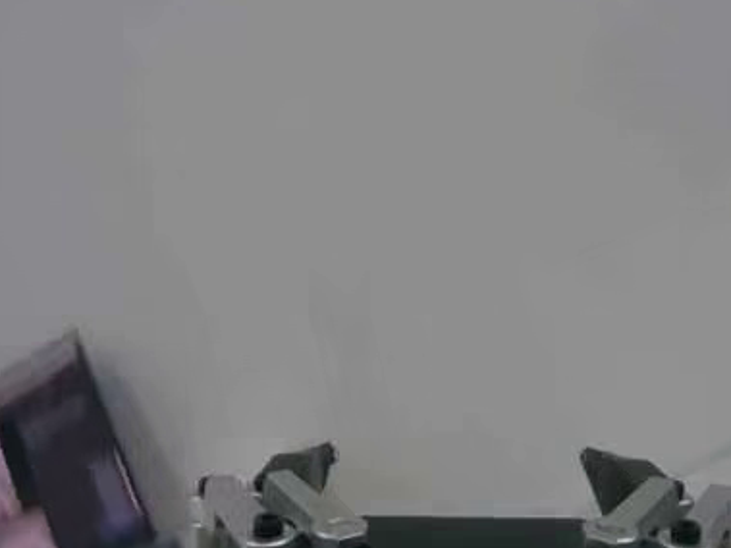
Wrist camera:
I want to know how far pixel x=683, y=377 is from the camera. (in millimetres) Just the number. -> 608
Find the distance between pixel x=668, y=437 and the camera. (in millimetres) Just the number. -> 614
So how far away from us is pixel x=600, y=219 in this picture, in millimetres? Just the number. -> 625
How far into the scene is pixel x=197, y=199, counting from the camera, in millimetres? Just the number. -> 733
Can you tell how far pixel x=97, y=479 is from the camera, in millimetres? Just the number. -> 718
